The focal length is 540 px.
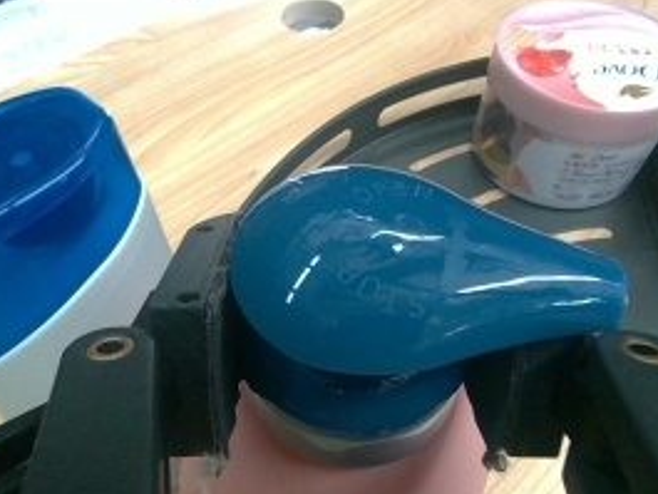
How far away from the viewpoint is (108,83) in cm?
37.6

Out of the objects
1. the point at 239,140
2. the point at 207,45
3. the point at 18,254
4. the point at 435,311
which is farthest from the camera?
the point at 207,45

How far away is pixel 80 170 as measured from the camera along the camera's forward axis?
9.7 centimetres

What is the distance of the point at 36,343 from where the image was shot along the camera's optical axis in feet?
0.364

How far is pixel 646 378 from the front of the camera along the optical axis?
0.220 feet

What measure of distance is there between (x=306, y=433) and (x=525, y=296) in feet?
0.138

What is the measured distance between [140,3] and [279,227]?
66.99 inches

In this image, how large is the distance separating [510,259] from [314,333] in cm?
3.0

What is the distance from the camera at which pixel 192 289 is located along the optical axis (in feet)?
0.256

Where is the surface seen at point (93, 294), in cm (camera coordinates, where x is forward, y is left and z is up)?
(11.3, 5.1, -1.0)

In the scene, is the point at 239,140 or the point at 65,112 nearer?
the point at 65,112

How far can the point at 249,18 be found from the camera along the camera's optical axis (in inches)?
16.66

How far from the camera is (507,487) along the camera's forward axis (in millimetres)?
221

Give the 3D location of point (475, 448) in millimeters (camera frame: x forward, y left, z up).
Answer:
(118, -31, -43)

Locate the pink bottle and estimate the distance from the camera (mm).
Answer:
(353,490), 99 mm

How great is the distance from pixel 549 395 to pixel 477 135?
0.250m

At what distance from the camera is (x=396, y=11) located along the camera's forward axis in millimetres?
428

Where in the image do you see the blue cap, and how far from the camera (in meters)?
(23, 266), 0.099 meters

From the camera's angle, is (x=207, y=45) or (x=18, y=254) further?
(x=207, y=45)
